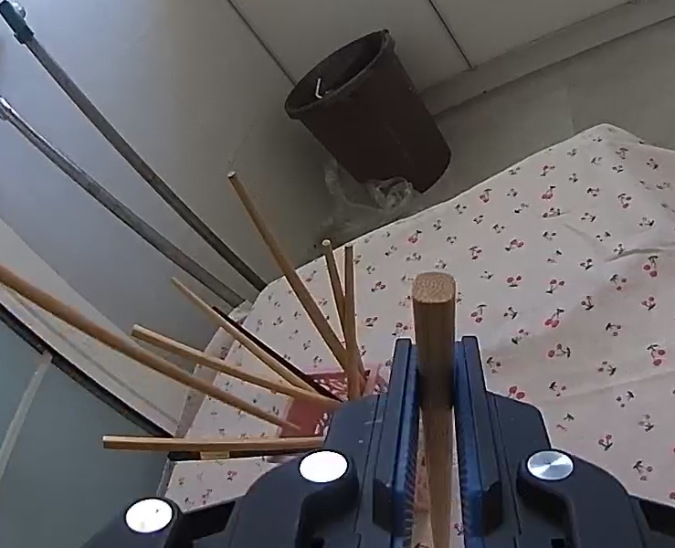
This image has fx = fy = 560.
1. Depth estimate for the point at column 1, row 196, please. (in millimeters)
Approx. 664mm.
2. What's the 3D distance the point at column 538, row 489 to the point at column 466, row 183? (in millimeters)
Approx. 1059mm.
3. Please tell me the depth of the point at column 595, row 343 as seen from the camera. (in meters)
Approx. 0.378m.
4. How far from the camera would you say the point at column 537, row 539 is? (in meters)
Approx. 0.067m.
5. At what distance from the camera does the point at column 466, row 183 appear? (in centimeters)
Approx. 108.5cm.
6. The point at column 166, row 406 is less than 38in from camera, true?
Yes.
